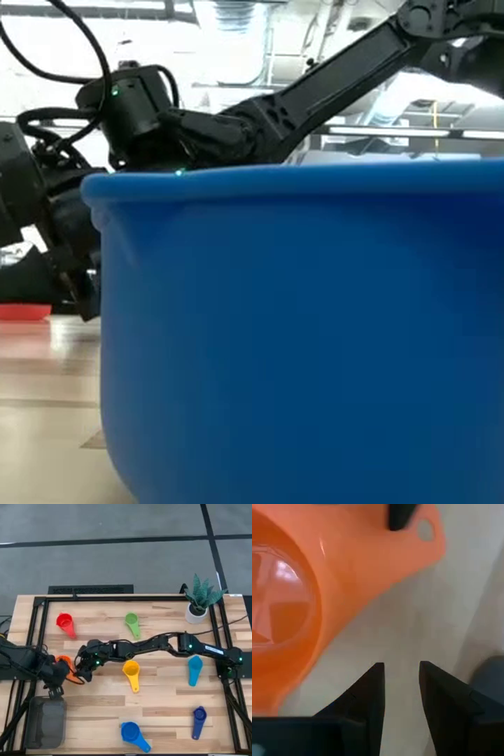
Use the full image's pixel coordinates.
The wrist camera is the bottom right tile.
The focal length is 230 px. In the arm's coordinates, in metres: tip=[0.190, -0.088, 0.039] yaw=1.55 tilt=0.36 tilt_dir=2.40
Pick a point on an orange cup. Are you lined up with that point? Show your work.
Orange cup: at (253, 602)
Where the gripper would land: (372, 649)
Error right in the picture ≈ -0.085 m
Error up in the picture ≈ 0.037 m
Picture right, in the arm's axes = (cos(yaw), sin(yaw)) = (cos(1.55), sin(1.55)) = (0.021, 1.000)
Picture up, in the arm's axes = (-sin(yaw), cos(yaw)) = (-1.000, 0.021)
Move = error right · picture right + error up · picture up = -0.085 · (0.021, 1.000) + 0.037 · (-1.000, 0.021) = (-0.039, -0.084) m
Goal = tip + move = (0.190, -0.088) + (-0.039, -0.084) = (0.151, -0.172) m
Length of the move = √((-0.039)² + (-0.084)²) = 0.093 m
Lined up (within 0.02 m)? 0.093 ≥ 0.02, so no
